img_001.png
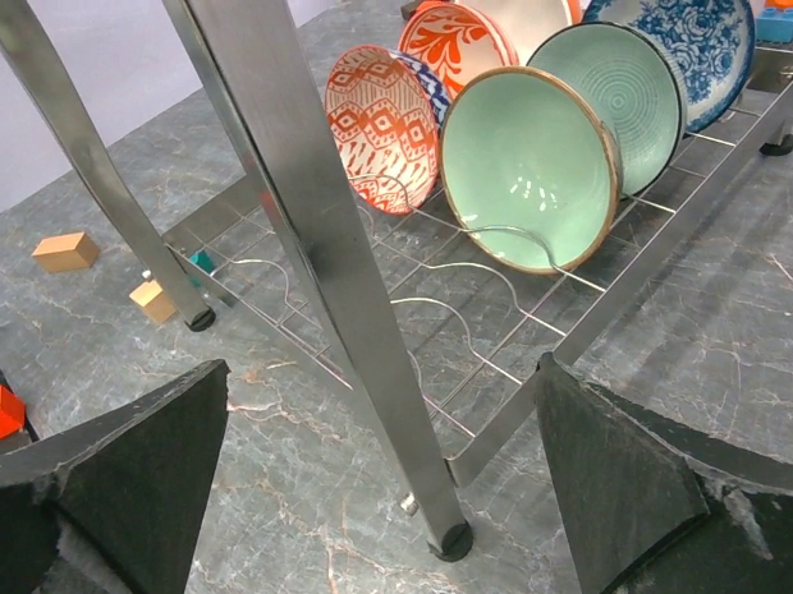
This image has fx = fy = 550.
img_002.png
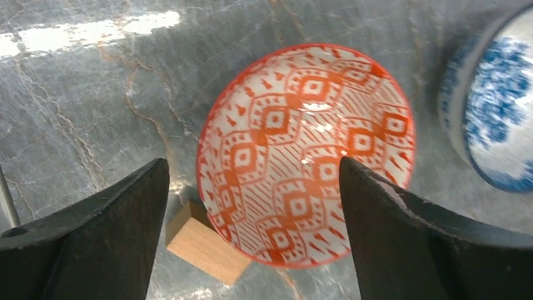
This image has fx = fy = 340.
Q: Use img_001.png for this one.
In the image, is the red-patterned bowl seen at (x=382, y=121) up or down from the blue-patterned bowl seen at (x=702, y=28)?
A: down
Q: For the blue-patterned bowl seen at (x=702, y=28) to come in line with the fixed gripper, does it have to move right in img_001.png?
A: no
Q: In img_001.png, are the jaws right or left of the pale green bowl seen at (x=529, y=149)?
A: left
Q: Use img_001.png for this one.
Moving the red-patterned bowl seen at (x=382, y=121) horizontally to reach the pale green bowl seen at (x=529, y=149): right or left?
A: right
